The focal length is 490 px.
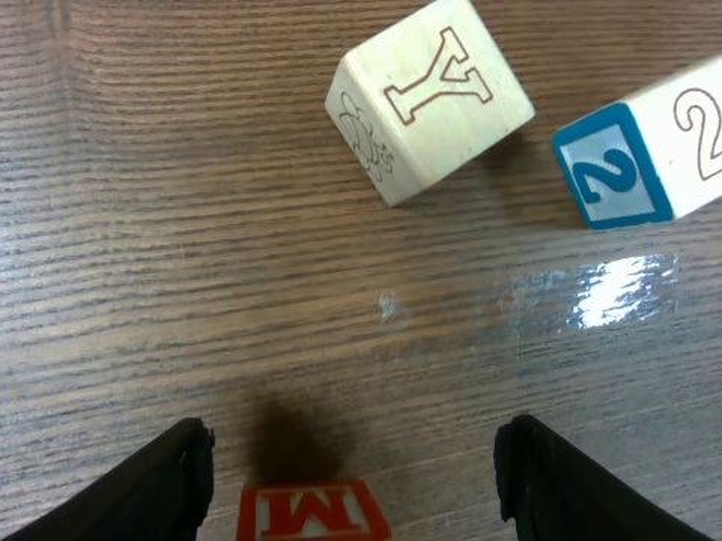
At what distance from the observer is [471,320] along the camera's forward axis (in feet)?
0.424

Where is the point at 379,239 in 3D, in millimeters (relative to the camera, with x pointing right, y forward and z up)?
(5, 124, 8)

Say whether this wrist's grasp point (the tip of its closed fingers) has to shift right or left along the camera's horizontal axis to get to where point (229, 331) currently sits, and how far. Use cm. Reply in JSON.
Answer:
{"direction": "left", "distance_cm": 3.0}

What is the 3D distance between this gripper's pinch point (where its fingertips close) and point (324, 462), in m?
0.030

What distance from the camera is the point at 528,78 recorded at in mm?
134

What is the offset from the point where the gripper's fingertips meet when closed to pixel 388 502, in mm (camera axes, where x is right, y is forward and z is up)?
(8, 29, -25)

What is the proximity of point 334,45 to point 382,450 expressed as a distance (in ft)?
0.338

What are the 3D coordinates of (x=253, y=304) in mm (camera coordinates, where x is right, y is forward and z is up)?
(-26, 118, -8)

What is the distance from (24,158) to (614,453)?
0.553ft

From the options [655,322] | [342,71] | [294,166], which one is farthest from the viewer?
[655,322]

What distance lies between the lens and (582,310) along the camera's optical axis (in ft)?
0.447

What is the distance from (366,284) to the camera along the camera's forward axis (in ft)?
0.405

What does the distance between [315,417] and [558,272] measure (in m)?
0.076

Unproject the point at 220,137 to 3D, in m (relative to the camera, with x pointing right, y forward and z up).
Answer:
(-0.034, 0.117, 0.032)

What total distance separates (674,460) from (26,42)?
20.1cm

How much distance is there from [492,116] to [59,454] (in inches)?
4.70

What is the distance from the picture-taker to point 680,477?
14.2cm

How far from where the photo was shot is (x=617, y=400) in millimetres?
138

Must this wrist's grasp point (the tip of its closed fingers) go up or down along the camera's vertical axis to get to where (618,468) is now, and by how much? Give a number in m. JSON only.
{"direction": "down", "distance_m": 0.022}

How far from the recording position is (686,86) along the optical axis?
108mm

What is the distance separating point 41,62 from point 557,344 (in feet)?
0.477

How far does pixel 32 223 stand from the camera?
0.108 meters

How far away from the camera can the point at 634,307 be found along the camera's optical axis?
0.140 m

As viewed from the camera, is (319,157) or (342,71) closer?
(342,71)

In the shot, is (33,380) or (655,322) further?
(655,322)

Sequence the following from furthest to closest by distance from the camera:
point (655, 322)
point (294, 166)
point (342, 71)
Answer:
1. point (655, 322)
2. point (294, 166)
3. point (342, 71)

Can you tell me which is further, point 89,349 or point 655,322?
point 655,322
